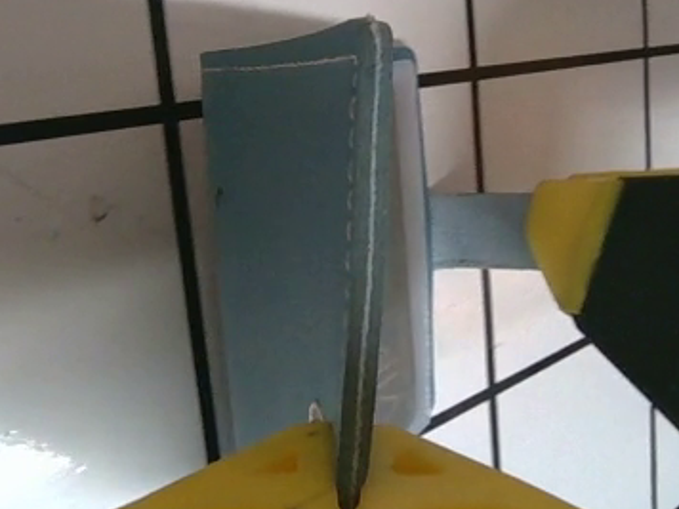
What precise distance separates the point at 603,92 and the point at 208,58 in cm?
16.1

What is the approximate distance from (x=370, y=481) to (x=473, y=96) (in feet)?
0.536

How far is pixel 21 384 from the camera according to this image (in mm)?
148

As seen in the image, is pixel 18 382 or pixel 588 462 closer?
pixel 18 382

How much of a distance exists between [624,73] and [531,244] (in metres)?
0.114

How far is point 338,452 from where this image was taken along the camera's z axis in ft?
0.256

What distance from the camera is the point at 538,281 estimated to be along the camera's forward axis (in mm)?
254

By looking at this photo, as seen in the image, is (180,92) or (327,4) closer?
(180,92)

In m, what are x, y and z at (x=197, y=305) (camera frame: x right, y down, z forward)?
(-0.032, 0.011, 0.171)

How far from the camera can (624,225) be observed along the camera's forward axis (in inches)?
6.42

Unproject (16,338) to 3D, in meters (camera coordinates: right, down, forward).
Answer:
(-0.062, 0.016, 0.146)

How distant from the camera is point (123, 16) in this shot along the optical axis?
14.9 cm

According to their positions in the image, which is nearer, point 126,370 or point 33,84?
point 33,84

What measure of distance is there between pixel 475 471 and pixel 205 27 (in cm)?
11.7

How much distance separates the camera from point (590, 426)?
286mm

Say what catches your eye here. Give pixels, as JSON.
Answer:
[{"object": "card holder", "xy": [285, 225]}]

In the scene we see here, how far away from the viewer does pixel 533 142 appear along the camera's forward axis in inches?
9.54

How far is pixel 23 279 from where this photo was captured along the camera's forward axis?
14.5 centimetres
